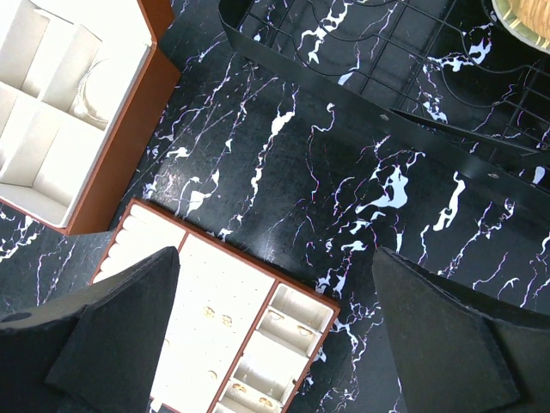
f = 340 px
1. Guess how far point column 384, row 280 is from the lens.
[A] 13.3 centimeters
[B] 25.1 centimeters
[A] 13.3 centimeters
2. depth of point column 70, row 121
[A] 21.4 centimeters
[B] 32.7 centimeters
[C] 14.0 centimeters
[B] 32.7 centimeters
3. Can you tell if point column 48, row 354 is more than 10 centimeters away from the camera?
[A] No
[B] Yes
[A] No
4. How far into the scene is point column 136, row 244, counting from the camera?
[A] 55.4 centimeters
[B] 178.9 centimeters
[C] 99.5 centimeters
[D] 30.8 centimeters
[D] 30.8 centimeters
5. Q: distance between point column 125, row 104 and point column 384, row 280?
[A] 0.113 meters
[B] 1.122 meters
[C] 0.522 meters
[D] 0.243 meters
[D] 0.243 meters
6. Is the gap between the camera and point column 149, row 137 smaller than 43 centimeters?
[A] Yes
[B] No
[A] Yes
